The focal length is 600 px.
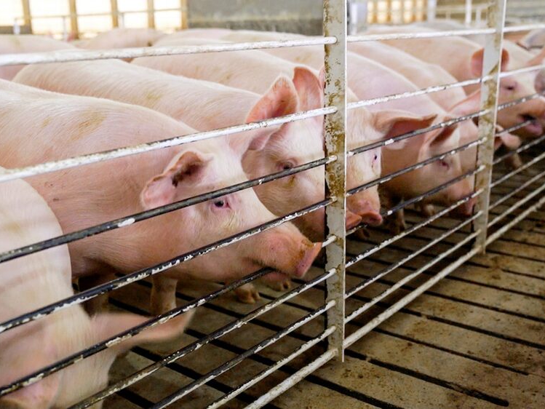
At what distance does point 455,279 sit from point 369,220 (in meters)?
0.83

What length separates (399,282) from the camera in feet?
8.14

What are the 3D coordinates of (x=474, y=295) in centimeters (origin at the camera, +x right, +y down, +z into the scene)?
(94, 42, 279)

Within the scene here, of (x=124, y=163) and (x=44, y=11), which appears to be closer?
(x=124, y=163)

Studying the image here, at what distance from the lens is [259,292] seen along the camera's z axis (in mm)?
2847

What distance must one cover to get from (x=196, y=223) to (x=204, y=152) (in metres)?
0.24

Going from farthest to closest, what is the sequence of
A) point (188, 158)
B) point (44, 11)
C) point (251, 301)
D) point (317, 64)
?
point (44, 11) > point (317, 64) > point (251, 301) > point (188, 158)

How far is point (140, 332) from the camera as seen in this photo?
1.49m

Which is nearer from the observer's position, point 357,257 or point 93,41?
point 357,257

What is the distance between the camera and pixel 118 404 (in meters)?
2.03

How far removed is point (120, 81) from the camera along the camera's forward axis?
279 cm

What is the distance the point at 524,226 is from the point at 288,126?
1930 millimetres

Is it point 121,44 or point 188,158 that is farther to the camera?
point 121,44

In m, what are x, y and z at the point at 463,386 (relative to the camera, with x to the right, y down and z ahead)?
(0.66, 0.63, 2.08)

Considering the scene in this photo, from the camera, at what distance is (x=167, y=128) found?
211 cm

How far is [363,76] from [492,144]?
0.82 metres

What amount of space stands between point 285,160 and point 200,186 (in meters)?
0.65

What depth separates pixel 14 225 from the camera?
1641 mm

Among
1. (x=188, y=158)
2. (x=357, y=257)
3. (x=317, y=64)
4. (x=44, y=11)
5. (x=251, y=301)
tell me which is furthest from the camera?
(x=44, y=11)

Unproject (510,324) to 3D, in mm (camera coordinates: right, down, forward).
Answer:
(995, 504, 2510)

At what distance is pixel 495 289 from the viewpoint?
2853mm

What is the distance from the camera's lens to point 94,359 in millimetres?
1494

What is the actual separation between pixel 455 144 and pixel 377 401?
185 cm
